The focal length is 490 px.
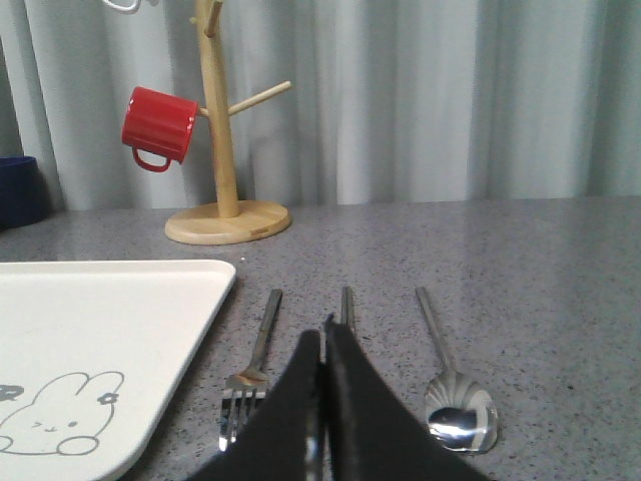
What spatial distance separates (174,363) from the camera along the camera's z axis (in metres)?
0.321

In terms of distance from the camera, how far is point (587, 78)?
0.614 m

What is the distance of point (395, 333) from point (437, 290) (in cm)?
8.0

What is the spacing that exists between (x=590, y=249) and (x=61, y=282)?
19.73 inches

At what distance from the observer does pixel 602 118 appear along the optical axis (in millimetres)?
642

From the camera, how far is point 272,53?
622mm

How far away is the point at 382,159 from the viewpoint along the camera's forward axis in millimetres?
666

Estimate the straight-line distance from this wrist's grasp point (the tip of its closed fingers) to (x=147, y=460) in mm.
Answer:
173

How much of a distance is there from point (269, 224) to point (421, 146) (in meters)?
0.244

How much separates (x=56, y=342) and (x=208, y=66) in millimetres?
323

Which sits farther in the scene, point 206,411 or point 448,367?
point 448,367

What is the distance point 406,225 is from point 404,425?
0.512 metres

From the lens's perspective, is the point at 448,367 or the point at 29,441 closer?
the point at 29,441

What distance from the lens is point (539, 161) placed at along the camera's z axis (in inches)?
26.00

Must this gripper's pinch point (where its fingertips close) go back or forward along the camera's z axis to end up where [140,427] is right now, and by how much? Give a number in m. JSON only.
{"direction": "forward", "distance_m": 0.129}

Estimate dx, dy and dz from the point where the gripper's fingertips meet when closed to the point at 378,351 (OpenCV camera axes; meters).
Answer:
(0.037, 0.049, 0.211)

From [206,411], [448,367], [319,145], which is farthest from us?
[319,145]

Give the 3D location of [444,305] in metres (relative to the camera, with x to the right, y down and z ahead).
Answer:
(0.099, 0.059, 0.386)

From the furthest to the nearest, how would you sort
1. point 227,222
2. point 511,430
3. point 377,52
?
point 377,52 → point 227,222 → point 511,430

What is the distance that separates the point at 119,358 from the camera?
32.8 cm

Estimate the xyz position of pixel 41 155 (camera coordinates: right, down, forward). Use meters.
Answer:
(-0.381, -0.101, 0.687)

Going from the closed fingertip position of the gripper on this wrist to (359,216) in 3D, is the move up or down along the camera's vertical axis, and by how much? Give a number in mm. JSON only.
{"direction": "up", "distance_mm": 47}

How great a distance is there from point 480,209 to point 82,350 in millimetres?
479

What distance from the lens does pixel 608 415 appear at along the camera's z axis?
0.262m

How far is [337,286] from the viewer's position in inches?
16.73

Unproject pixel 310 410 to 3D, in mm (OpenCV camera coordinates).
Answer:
(-1, 29, 80)

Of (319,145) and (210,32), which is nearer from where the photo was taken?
(210,32)
